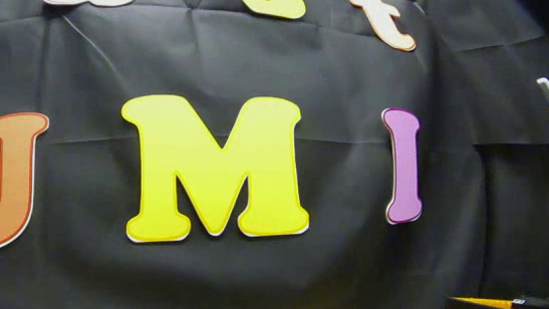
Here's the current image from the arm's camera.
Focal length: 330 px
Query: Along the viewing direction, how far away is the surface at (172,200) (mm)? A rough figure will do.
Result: 543 mm.
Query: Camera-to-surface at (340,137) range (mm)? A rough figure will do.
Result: 746 mm.
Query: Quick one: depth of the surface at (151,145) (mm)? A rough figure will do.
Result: 551 mm.
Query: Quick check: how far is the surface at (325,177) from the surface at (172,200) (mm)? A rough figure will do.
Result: 332 mm.
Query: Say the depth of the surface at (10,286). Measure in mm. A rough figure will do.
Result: 379 mm.
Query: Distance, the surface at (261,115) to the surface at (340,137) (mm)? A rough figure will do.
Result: 203 mm.
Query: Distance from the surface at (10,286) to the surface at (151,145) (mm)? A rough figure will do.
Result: 405 mm.
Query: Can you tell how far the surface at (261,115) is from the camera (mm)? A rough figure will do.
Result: 659 mm.
